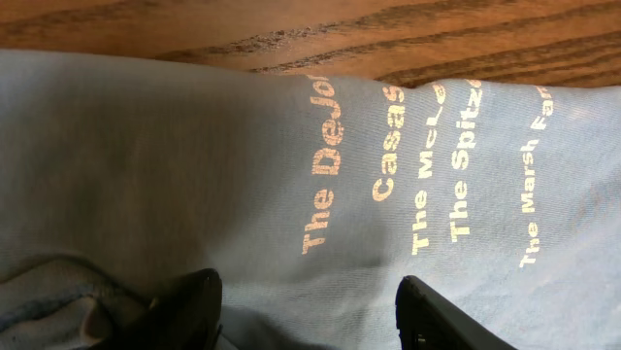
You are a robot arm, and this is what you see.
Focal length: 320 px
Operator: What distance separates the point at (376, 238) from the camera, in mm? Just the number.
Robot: 102
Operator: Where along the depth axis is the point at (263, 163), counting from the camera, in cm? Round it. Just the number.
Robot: 8
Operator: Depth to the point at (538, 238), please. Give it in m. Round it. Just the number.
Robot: 0.13
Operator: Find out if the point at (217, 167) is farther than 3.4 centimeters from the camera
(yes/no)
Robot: yes
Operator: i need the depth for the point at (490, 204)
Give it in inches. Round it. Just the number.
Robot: 5
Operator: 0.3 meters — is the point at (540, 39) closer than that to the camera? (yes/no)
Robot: yes
